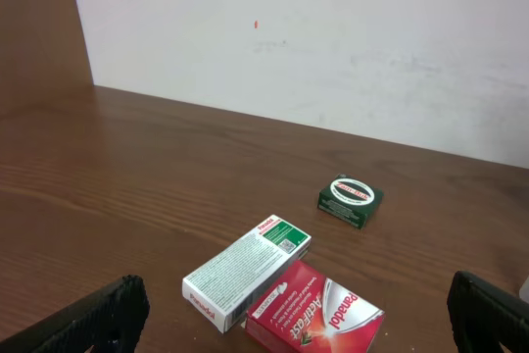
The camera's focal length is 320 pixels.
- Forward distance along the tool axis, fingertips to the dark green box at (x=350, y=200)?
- about 0.261 meters
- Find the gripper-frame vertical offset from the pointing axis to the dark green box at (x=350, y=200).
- 0.121 meters down
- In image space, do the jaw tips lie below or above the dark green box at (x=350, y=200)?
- below
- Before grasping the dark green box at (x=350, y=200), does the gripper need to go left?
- nope
